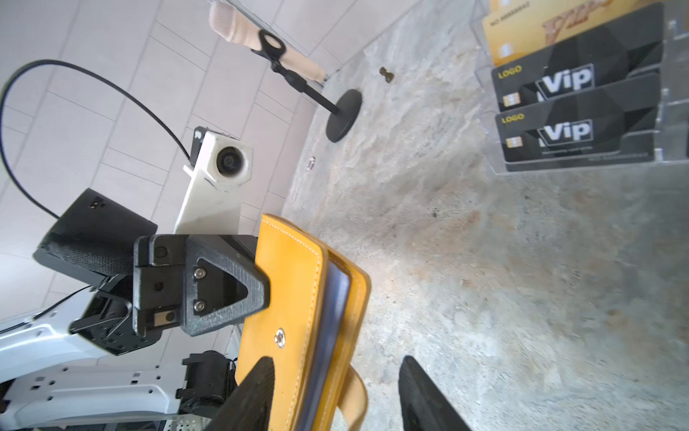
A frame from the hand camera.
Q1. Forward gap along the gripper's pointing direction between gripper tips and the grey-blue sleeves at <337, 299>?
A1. 0.9 in.

